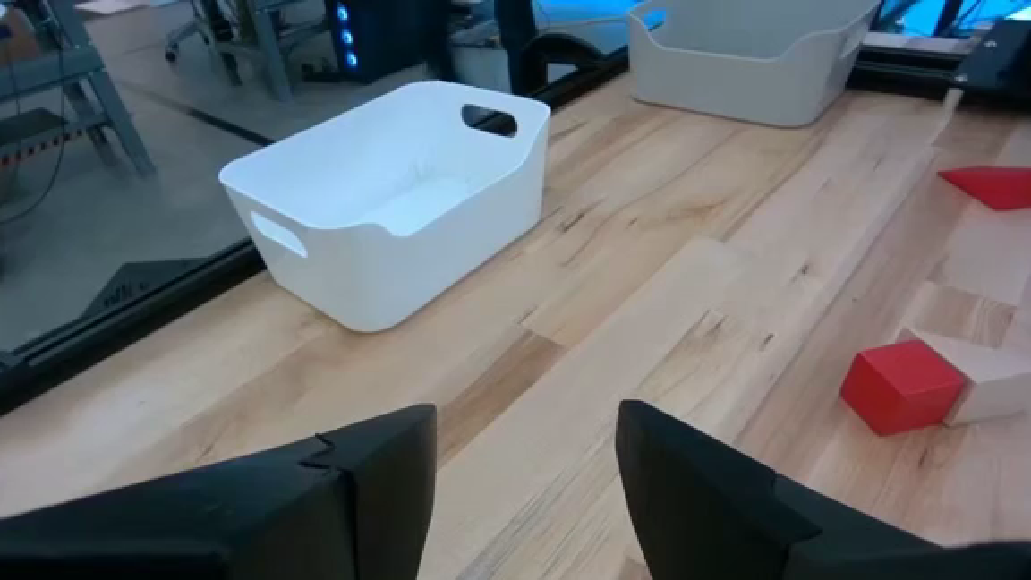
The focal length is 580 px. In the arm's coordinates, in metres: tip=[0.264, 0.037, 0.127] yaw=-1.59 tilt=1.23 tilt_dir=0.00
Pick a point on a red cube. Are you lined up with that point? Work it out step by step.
Red cube: pixel (901, 391)
Spot straight below the gripper: below the picture
Gap right in the picture ≈ 0.172 m
Gap up in the picture ≈ 0.104 m
Picture right, in the arm's axes = (cos(yaw), sin(yaw)) = (cos(-1.59), sin(-1.59)) = (-0.019, -1.000)
Picture up, in the arm's axes = (-sin(yaw), cos(yaw)) = (1.000, -0.019)
Move = gap right · picture right + gap up · picture up = 0.172 · (-0.019, -1.000) + 0.104 · (1.000, -0.019) = (0.101, -0.174) m
Target = tip + move = (0.264, 0.037) + (0.101, -0.174) = (0.365, -0.137) m
Length of the move = √(0.101² + (-0.174)²) = 0.201 m
Lined up (within 0.02 m)? 0.201 ≥ 0.02, so no
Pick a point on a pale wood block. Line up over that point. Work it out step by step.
Pale wood block: pixel (999, 373)
Spot straight below the gripper: below the picture
Gap right in the picture ≈ 0.216 m
Gap up in the picture ≈ 0.110 m
Picture right, in the arm's axes = (cos(yaw), sin(yaw)) = (cos(-1.59), sin(-1.59)) = (-0.019, -1.000)
Picture up, in the arm's axes = (-sin(yaw), cos(yaw)) = (1.000, -0.019)
Move = gap right · picture right + gap up · picture up = 0.216 · (-0.019, -1.000) + 0.110 · (1.000, -0.019) = (0.106, -0.218) m
Target = tip + move = (0.264, 0.037) + (0.106, -0.218) = (0.370, -0.181) m
Length of the move = √(0.106² + (-0.218)²) = 0.242 m
Lined up to begin with (within 0.02 m)? 0.242 ≥ 0.02, so no
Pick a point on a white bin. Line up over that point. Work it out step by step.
White bin: pixel (383, 199)
Spot straight below the gripper: below the picture
Gap right in the picture ≈ -0.091 m
Gap up in the picture ≈ 0.367 m
Picture right, in the arm's axes = (cos(yaw), sin(yaw)) = (cos(-1.59), sin(-1.59)) = (-0.019, -1.000)
Picture up, in the arm's axes = (-sin(yaw), cos(yaw)) = (1.000, -0.019)
Move = gap right · picture right + gap up · picture up = -0.091 · (-0.019, -1.000) + 0.367 · (1.000, -0.019) = (0.369, 0.084) m
Target = tip + move = (0.264, 0.037) + (0.369, 0.084) = (0.633, 0.121) m
Length of the move = √(0.369² + 0.084²) = 0.378 m
Lined up to begin with (within 0.02 m)? 0.378 ≥ 0.02, so no
